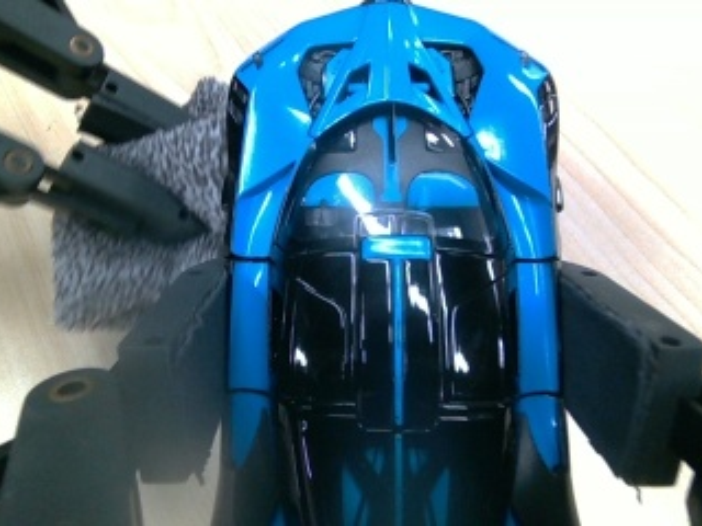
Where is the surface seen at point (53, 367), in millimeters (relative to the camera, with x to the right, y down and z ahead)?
(-114, 40, 179)

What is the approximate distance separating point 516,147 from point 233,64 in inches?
7.27

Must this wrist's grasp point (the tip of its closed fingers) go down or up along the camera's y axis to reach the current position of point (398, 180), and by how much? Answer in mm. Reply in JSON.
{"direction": "up", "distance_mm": 20}

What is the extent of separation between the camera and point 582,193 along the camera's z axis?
0.631 feet

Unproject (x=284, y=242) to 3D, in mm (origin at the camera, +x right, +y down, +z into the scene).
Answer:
(-11, -4, 80)

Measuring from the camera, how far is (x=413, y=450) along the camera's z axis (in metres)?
0.076

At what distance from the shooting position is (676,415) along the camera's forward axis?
0.209 feet

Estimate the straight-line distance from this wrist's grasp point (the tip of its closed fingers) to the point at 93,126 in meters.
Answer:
0.086

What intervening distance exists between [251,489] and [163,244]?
6.9 centimetres

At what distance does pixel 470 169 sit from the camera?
82 millimetres

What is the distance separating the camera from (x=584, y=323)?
76 mm

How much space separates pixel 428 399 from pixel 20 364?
17.5cm

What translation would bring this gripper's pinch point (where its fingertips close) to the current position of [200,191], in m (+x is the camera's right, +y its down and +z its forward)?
(-0.046, -0.025, 0.010)

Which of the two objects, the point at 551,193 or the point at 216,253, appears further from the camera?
the point at 216,253

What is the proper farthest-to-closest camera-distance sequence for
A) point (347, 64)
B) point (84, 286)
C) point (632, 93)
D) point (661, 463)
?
1. point (632, 93)
2. point (84, 286)
3. point (347, 64)
4. point (661, 463)

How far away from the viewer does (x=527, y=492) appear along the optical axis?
7.7 cm

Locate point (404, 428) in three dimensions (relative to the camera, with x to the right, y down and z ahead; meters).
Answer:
(0.009, 0.026, 0.076)

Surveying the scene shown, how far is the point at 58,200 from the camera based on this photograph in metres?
0.107

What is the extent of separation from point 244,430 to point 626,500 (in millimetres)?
138

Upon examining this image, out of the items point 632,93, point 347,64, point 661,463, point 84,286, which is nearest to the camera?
point 661,463

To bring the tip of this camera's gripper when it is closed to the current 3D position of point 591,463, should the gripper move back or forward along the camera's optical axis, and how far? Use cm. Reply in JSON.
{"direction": "forward", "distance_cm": 4.4}

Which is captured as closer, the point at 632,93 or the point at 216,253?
the point at 216,253

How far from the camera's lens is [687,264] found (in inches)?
7.05

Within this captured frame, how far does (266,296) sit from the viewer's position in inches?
3.12

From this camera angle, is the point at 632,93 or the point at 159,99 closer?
the point at 159,99
